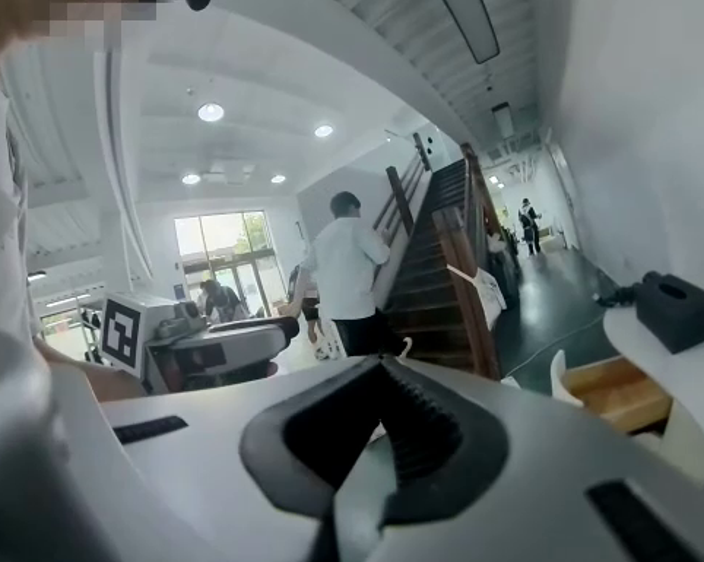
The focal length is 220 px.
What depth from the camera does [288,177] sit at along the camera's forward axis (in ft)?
22.677

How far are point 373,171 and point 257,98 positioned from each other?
126.54 inches

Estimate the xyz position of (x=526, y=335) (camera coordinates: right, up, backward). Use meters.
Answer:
(1.589, -0.558, -1.672)

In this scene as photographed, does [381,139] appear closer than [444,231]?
No

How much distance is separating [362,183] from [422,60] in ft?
6.365

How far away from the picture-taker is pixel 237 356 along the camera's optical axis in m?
0.176

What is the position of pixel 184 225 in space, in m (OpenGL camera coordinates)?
(-5.458, 1.606, -6.215)

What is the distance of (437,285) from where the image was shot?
2343 millimetres

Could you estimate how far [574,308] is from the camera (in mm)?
1588

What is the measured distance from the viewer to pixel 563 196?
8.607 ft

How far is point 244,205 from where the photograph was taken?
7050 mm

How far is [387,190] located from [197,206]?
6379 mm

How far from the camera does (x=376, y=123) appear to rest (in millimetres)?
5378

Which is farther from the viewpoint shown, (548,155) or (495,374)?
(548,155)

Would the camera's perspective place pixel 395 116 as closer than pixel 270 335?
No

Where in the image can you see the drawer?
(618, 391)

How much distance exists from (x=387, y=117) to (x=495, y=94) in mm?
4330

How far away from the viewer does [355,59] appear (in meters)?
0.979
